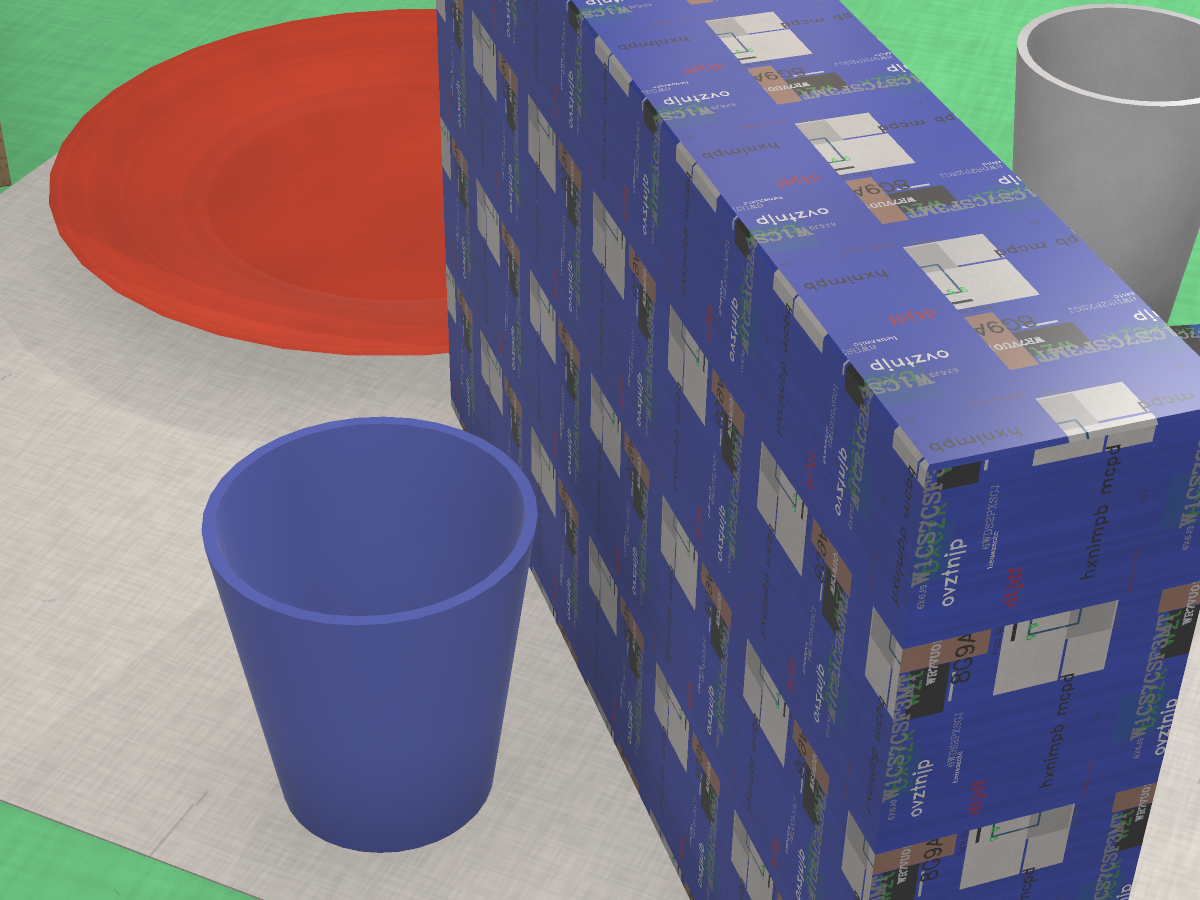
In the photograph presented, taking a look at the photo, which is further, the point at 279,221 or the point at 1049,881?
the point at 279,221

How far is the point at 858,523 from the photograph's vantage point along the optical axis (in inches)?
14.00

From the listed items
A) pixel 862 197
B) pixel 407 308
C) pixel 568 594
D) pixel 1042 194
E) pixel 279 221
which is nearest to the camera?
pixel 862 197

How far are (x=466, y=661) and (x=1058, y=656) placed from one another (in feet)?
0.53

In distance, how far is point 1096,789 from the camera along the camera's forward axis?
0.39 meters

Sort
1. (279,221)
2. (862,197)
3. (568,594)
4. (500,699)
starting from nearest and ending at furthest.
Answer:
(862,197) < (500,699) < (568,594) < (279,221)

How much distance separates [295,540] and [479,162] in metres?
0.12

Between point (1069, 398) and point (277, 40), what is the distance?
57.2cm

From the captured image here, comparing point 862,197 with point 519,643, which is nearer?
point 862,197

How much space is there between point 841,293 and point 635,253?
0.302ft

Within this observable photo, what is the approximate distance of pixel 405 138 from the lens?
80.7cm

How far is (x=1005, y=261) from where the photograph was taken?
375mm

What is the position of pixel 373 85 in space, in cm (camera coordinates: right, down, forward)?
(-9.2, -14.8, 83.7)

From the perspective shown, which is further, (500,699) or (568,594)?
(568,594)

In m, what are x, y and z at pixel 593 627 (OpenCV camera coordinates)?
(-0.002, 0.047, 0.545)

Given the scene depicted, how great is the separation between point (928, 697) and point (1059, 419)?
2.17 inches

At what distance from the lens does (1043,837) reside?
0.39 meters

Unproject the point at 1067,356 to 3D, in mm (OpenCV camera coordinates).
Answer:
(79, -16, 350)

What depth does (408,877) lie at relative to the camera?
0.51m

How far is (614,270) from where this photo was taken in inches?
18.37

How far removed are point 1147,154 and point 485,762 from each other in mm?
277

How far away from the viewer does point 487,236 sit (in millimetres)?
578

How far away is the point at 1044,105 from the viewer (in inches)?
24.76
